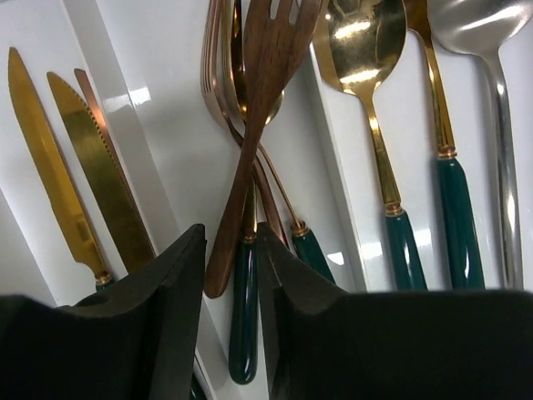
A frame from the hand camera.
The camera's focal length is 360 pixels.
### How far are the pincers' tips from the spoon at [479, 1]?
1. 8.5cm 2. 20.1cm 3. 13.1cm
3. 13.1cm

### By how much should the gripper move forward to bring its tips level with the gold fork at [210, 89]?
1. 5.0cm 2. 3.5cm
1. 5.0cm

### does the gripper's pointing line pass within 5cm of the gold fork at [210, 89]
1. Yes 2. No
1. Yes

